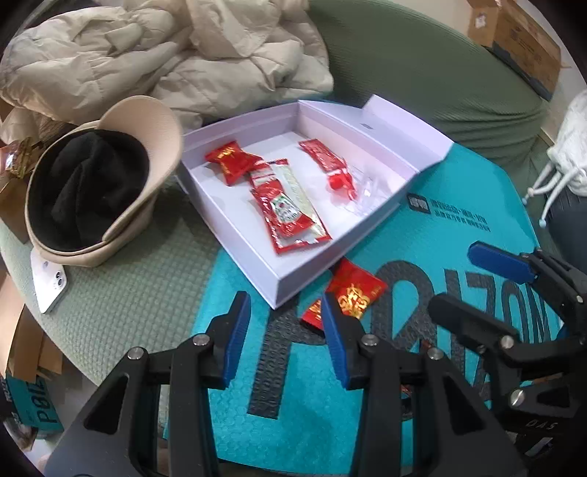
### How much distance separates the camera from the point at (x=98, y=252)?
It's about 17.7 centimeters away.

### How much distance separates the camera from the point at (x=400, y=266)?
It's about 22.7 centimeters away.

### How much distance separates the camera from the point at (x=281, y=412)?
It's about 13.9 centimeters away.

